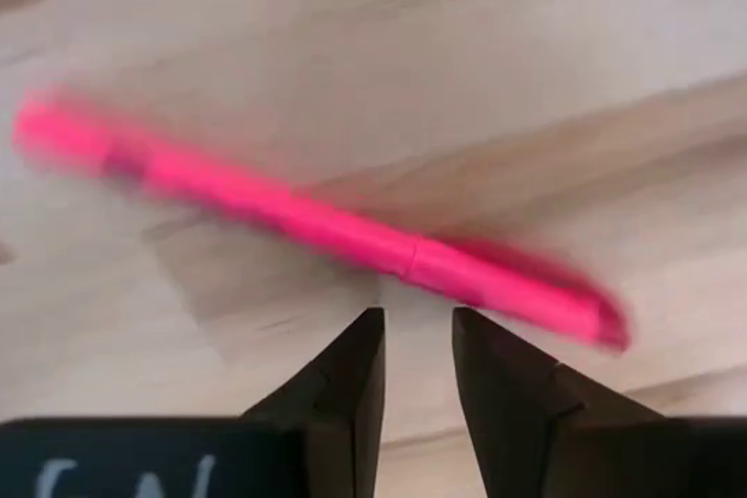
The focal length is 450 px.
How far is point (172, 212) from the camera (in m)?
0.10
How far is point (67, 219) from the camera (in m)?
0.10
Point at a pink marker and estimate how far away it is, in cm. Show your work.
Location: (310, 228)
Endpoints: (15, 115), (626, 321)
Size in pixels = sqrt((626 - 15)**2 + (321 - 115)**2) = 645 px
True size ~ 15.0 cm
Distance from the camera = focal length * true size / size in pixels = 450 * 15.0 / 645 = 10.5 cm
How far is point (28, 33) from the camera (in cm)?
7.6
